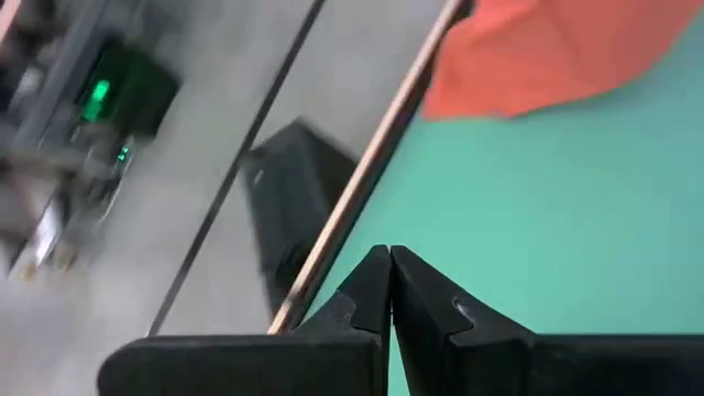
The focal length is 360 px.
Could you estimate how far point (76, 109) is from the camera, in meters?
2.03 m
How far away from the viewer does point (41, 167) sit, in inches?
96 in
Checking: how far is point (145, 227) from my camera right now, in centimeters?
212 cm
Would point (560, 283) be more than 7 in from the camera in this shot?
Yep
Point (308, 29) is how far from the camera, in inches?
74 in
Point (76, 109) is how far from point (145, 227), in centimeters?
78 cm
